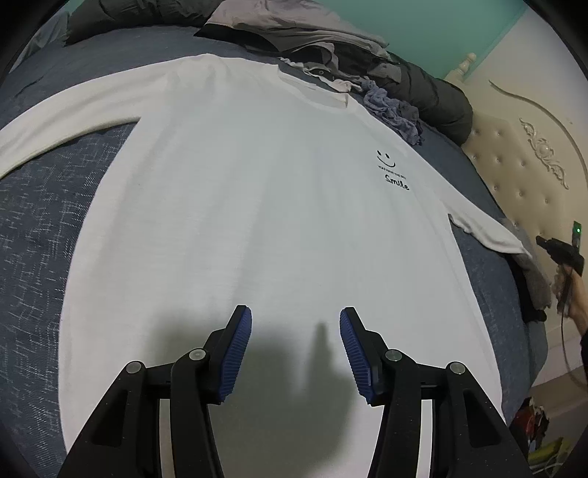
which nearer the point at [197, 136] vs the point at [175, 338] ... the point at [175, 338]
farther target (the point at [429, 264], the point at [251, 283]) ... the point at [429, 264]
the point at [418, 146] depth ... 20 inches
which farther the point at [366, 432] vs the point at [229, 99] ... the point at [229, 99]
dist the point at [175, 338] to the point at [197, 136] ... 7 inches
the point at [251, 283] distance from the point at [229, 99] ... 9 inches
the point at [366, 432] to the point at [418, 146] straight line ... 26 inches
